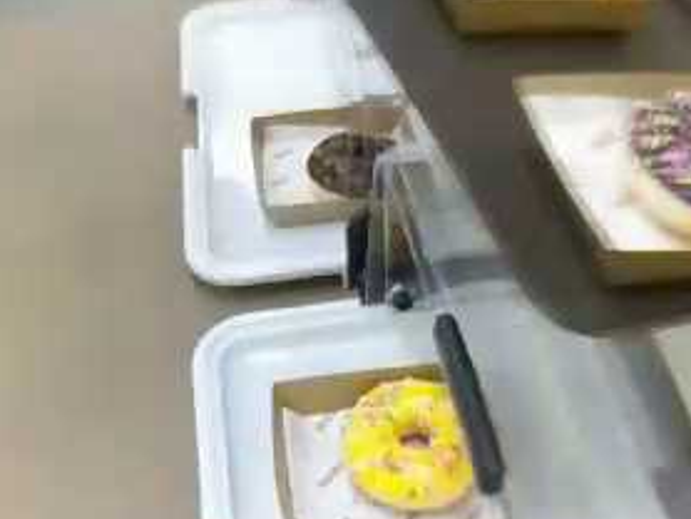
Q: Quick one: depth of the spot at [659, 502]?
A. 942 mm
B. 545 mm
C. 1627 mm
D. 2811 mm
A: B
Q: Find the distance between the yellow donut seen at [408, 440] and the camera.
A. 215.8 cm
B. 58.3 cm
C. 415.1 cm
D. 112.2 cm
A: B
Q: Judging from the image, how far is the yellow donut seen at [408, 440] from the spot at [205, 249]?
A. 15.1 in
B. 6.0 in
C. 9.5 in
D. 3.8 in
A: C
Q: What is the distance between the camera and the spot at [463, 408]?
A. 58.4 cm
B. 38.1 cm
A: B
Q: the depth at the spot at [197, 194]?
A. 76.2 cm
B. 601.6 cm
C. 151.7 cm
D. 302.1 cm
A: A
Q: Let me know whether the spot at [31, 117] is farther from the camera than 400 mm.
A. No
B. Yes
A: B
